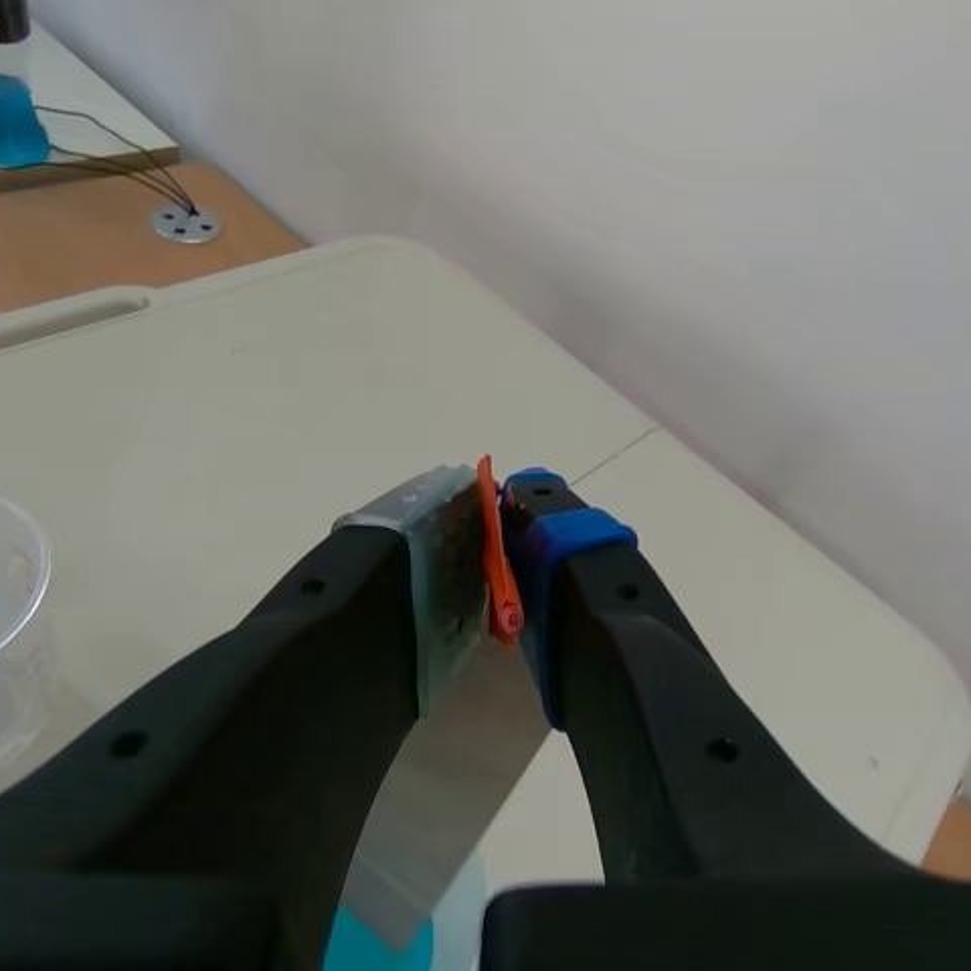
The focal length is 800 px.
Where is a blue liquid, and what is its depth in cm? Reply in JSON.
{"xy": [13, 136], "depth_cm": 86.0}
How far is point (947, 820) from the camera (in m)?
0.692
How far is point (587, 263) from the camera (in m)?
0.712
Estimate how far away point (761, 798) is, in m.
0.061
